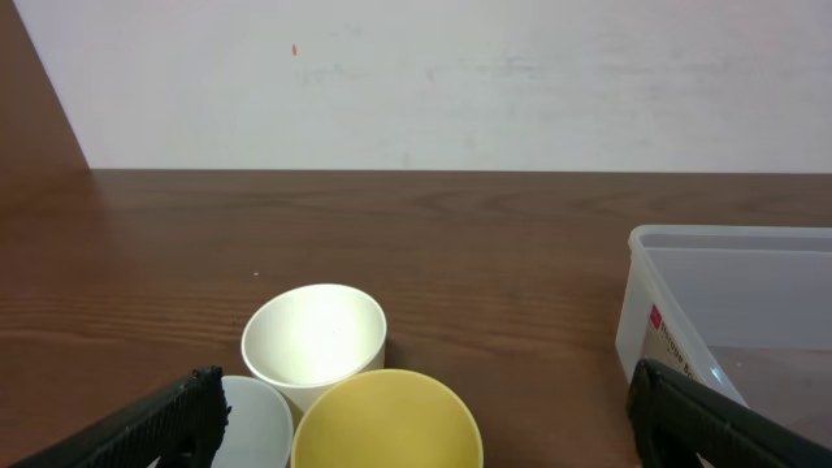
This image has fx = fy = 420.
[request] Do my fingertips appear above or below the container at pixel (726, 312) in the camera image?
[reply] below
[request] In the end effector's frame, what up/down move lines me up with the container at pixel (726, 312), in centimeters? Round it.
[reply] down by 11 cm
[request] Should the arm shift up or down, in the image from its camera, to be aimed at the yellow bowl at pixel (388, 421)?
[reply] down
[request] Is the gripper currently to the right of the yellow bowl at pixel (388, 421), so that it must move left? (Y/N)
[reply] Y
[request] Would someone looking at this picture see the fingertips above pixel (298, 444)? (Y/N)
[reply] Y
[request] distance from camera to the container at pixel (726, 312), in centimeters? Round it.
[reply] roughly 31 cm
